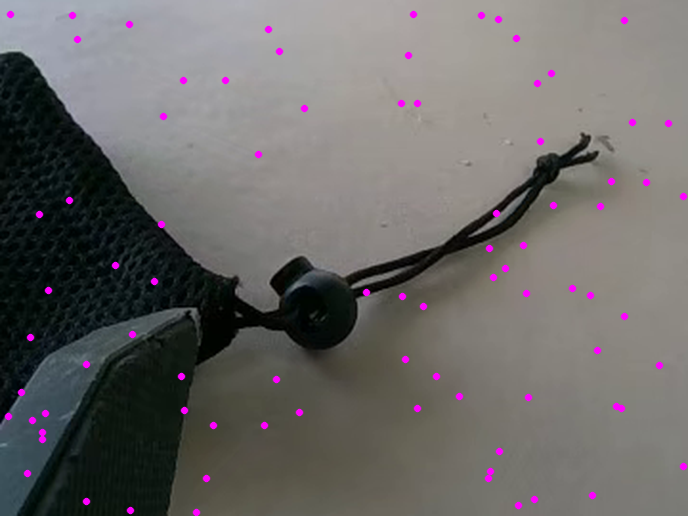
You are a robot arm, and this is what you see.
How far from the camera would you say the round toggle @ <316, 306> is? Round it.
14 cm

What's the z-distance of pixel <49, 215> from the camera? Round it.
15 cm

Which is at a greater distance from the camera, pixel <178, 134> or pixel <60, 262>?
Pixel <178, 134>

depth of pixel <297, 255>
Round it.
16 cm

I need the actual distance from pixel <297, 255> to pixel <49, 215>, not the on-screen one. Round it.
5 cm

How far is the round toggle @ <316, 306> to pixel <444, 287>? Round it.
3 cm

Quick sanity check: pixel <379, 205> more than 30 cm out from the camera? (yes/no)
No

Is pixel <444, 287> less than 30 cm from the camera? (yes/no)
Yes

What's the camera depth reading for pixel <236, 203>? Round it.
16 cm

